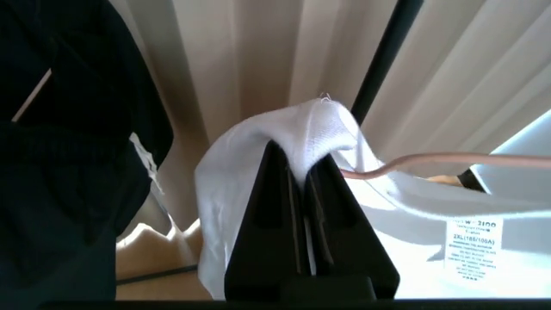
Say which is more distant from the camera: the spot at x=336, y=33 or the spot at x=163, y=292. the spot at x=163, y=292
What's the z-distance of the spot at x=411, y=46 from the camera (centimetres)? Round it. 60cm
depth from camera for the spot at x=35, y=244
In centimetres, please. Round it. 25cm
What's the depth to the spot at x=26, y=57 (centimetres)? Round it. 30cm
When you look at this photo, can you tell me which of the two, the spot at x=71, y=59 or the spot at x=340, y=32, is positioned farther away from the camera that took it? the spot at x=340, y=32
